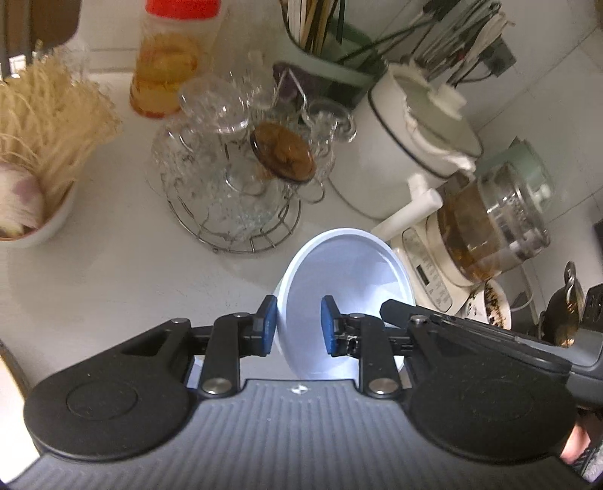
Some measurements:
Query: What's the camera depth reading for the pale blue-white bowl located at column 350, row 271 in inches? Just the number.
Result: 8
Query: What's the camera depth reading for the red-lidded jar located at column 169, row 56 in inches? Just the number.
Result: 10
Query: What's the camera depth reading for the surface at column 264, row 284 in inches? Just the number.
Result: 12
Query: What's the camera depth reading for the surface at column 496, row 194 in inches? Just the number.
Result: 12
Query: What's the camera depth reading for the white counter located at column 112, row 271 in inches? Just the number.
Result: 9
Query: What's the camera depth reading for the surface at column 180, row 312 in inches? Just the number.
Result: 10
Query: Now find how far the white counter located at column 112, row 271 is from the surface at column 138, row 275. Measure in inches. Just the number.
Result: 1
